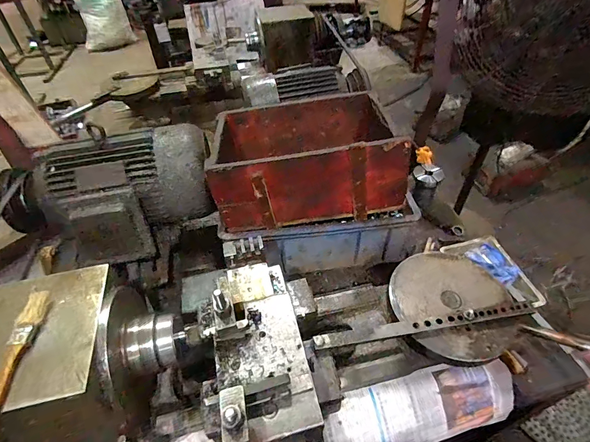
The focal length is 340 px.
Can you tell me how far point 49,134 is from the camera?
31.28 inches

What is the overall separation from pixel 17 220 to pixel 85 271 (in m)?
0.36

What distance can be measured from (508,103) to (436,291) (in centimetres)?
158.3

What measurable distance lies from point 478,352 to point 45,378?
1.733 feet

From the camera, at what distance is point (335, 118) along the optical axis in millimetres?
768

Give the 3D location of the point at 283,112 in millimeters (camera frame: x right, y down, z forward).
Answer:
(-26, -242, 765)

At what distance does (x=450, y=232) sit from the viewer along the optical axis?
0.82m

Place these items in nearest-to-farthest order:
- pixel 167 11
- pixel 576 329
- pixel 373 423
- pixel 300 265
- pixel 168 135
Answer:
pixel 373 423 < pixel 168 135 < pixel 300 265 < pixel 576 329 < pixel 167 11

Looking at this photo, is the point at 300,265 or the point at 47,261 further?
the point at 47,261

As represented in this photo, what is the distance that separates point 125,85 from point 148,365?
3.608 ft

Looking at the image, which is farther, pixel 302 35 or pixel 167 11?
pixel 167 11

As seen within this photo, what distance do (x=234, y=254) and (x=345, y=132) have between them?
1.315ft

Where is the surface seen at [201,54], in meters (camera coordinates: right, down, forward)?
(-0.320, -0.575, 1.177)

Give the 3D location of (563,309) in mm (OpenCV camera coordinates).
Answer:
(1111, 367, 1415)

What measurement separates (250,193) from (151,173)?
0.596ft

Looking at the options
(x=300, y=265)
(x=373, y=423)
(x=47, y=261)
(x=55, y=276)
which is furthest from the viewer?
(x=47, y=261)

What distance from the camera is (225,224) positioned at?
662 mm

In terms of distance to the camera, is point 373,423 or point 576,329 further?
point 576,329

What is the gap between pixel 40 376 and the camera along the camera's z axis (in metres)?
0.33

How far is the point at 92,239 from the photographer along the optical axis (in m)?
0.58

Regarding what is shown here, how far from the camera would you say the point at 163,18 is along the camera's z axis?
2.36 meters

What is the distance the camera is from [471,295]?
0.54m

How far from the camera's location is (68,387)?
323 millimetres
